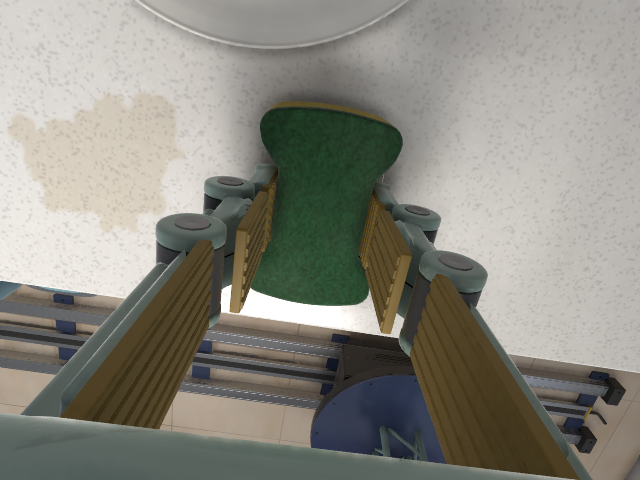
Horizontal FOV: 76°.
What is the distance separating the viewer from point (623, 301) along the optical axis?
249 millimetres

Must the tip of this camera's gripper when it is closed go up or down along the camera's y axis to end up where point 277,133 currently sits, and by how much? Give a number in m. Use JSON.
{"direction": "up", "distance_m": 0.036}

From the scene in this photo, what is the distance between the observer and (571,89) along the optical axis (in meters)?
0.204

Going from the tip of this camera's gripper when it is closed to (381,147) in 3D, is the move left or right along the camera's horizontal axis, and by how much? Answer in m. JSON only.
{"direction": "right", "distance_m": 0.028}

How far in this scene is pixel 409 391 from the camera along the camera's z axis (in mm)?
1107

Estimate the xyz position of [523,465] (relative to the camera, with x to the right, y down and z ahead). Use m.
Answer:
(0.035, 0.039, 0.071)

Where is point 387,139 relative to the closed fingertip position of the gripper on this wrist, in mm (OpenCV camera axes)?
(30, -34, -17)

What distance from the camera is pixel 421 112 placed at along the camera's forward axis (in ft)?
0.684

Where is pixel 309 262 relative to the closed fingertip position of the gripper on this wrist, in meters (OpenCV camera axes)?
(-0.005, 0.022, 0.005)

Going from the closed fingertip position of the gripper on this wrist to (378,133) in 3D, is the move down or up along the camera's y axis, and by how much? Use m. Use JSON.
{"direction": "up", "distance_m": 0.036}

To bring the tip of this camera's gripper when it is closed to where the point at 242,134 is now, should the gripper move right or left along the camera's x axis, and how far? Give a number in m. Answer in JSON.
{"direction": "left", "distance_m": 0.040}

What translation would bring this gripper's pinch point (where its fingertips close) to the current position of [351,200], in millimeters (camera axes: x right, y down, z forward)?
(15, -8, -6)

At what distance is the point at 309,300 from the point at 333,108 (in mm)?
96

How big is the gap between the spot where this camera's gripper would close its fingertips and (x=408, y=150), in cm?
6.1

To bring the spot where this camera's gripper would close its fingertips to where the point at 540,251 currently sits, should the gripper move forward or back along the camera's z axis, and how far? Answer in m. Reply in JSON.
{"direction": "forward", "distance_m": 0.038}

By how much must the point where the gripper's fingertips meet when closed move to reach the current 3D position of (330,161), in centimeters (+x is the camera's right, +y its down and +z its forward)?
(0.5, -2.4, -1.4)

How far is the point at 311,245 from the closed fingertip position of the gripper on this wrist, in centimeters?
1.4

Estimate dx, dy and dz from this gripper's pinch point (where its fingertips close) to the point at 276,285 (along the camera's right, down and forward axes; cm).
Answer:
(-2.2, 3.4, 1.1)

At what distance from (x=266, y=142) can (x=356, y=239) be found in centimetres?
6.3

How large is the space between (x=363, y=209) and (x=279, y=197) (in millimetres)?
41
